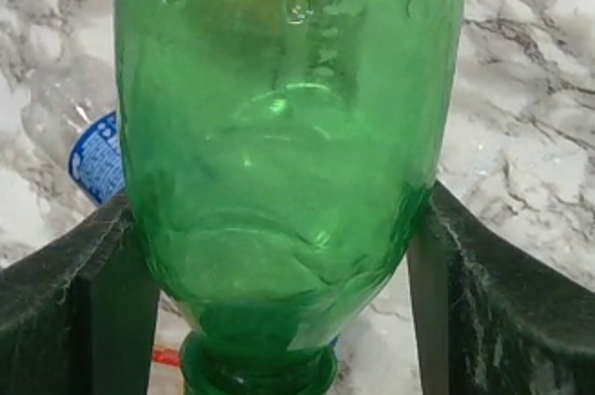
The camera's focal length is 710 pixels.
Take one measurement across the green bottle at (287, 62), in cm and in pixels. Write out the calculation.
Actual size: about 5.3 cm
Edge pixels: (119, 59), (453, 65)
Size in pixels = sqrt((453 - 119)^2 + (65 - 59)^2) = 334 px
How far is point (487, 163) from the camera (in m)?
0.364
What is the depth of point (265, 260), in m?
0.107
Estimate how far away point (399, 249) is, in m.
0.120
